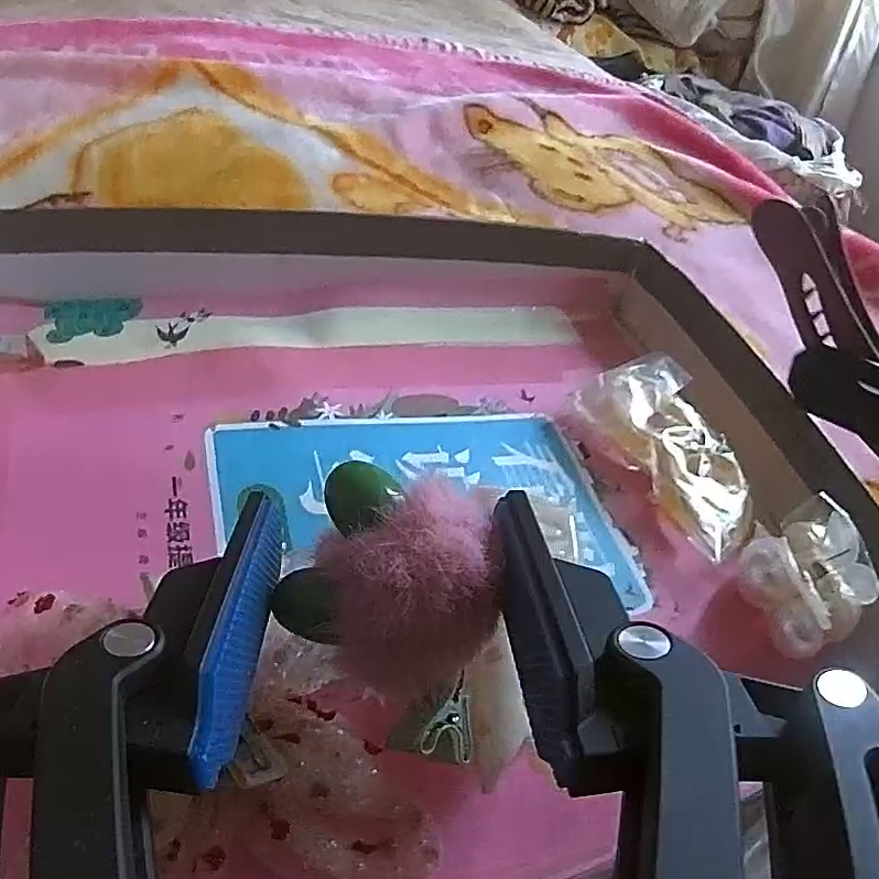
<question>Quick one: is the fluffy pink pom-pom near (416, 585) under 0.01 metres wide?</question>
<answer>no</answer>
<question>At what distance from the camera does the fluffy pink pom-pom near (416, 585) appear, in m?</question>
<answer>About 0.095 metres from the camera.</answer>
